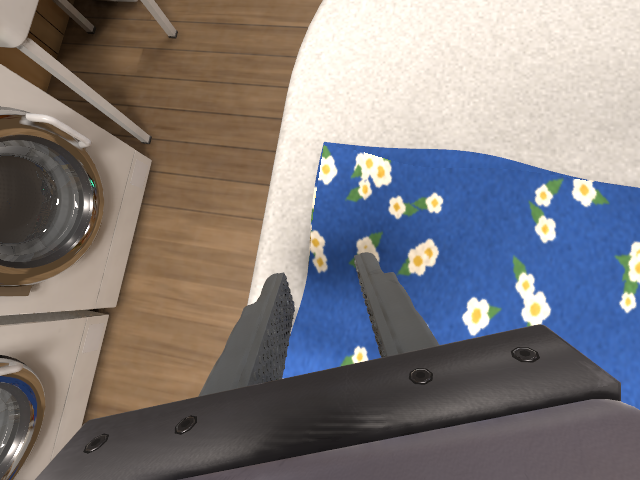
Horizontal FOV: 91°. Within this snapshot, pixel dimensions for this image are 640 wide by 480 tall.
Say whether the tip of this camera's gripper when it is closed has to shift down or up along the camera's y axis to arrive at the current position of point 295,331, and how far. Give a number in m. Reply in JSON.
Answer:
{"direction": "down", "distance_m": 0.047}

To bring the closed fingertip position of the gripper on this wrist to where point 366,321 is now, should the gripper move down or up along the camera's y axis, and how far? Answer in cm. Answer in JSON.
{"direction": "down", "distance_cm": 4.1}

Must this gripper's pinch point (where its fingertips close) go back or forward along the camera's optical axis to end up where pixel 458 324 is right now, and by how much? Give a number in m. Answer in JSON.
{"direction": "forward", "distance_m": 0.060}

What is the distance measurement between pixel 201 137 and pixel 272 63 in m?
0.429

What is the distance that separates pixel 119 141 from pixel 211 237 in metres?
0.457

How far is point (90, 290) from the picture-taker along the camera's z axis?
1.070 meters

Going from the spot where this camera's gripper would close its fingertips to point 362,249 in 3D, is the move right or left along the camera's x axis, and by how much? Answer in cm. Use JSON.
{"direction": "right", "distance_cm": 3.3}

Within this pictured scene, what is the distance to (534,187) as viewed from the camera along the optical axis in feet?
0.828

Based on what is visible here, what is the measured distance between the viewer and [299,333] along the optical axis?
0.245 metres

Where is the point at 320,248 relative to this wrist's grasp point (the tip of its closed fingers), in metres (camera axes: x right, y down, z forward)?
(-0.002, -0.018, 0.074)

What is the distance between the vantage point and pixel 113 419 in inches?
2.92

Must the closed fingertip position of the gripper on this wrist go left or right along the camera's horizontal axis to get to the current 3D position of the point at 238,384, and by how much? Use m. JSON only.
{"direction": "left", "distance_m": 0.027}

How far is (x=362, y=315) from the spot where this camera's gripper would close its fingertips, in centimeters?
8.4

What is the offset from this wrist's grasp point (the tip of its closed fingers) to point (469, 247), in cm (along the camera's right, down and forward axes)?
(11.8, -1.9, 6.8)

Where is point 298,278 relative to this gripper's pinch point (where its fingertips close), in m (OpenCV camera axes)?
(-0.021, 0.008, 0.082)

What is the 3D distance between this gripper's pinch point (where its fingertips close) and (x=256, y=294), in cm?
10.4

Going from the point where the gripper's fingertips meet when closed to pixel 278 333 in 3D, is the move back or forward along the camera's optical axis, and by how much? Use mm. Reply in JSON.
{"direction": "back", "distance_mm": 46}

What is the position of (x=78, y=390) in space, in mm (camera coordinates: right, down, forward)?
(-854, 532, 1105)

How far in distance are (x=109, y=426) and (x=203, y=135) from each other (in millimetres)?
1378

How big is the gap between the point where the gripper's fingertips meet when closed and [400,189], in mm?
125
